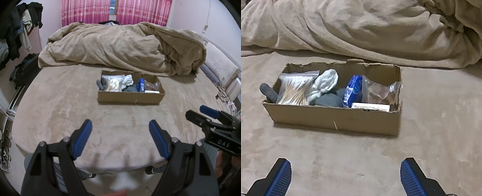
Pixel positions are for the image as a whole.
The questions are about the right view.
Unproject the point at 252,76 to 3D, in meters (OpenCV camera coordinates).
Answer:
(-0.329, -0.071, 0.511)

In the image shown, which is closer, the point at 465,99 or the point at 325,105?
the point at 325,105

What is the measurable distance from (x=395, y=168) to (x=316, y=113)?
16.0 centimetres

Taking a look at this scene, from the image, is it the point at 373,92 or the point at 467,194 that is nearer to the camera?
the point at 467,194

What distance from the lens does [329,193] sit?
0.271m

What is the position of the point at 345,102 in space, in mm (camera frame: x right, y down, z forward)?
(-28, 7, 323)

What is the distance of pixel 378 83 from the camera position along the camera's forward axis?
0.402 meters

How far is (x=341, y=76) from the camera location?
409 millimetres

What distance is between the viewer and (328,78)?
1.159 ft

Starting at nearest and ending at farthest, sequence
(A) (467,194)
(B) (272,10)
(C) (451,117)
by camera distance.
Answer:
(A) (467,194) → (C) (451,117) → (B) (272,10)

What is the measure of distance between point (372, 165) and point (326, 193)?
8.8cm

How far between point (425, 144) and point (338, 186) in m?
0.167

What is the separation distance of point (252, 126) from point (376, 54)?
349 mm

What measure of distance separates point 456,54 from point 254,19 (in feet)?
2.090

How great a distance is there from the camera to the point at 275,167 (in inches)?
3.84

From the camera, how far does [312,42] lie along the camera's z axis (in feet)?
1.694

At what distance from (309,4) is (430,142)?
0.476 metres

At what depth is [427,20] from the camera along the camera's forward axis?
1.382 ft

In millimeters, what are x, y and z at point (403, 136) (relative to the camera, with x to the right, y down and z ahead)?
(76, 68, 336)

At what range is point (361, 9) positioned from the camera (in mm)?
454

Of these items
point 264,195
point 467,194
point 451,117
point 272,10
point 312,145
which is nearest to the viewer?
point 264,195

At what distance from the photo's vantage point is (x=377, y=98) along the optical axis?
339mm

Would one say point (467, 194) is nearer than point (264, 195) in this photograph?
No
